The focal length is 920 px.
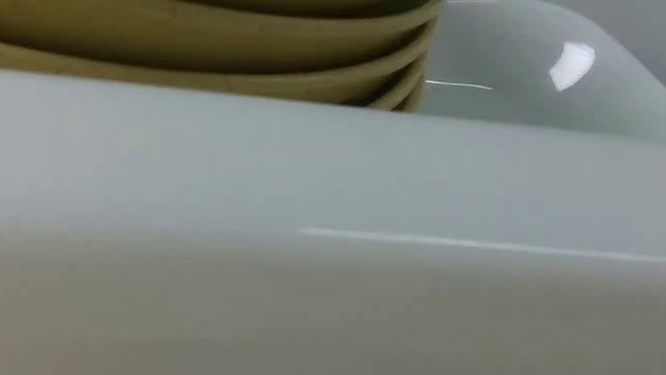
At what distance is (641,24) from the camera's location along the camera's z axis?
0.39 meters

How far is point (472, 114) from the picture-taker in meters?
0.36

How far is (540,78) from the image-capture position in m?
0.37

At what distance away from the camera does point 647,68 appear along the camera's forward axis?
1.246 ft

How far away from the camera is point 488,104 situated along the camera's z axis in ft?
1.21

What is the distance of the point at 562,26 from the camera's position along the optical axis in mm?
372

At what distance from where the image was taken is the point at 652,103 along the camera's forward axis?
347 mm

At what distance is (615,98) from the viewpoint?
0.36m

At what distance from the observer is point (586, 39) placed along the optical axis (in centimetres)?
36.7
